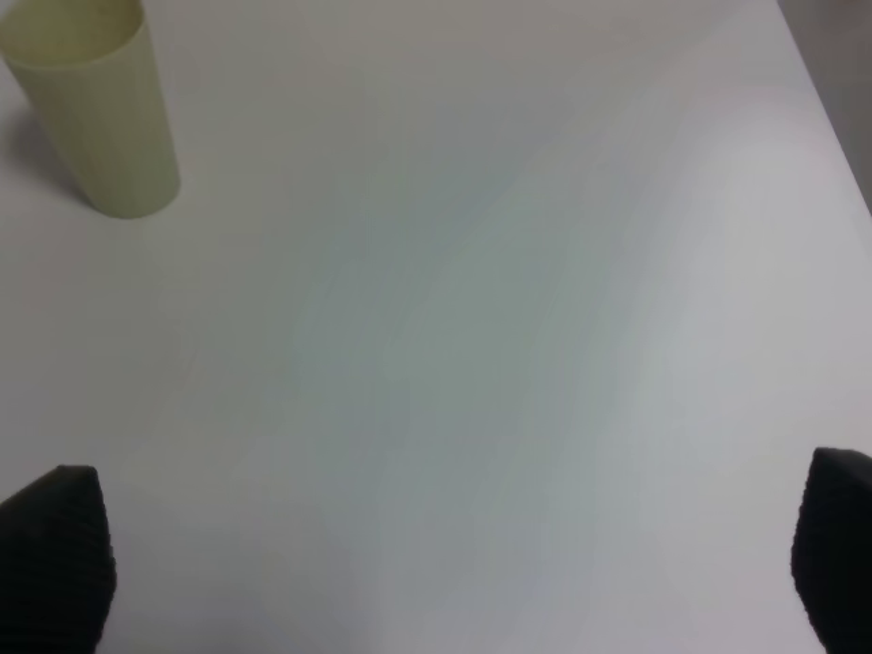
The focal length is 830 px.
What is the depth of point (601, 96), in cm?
58.3
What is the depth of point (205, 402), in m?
0.405
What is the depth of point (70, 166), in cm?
44.0
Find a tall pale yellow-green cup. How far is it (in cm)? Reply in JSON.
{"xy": [98, 139], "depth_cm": 41.2}
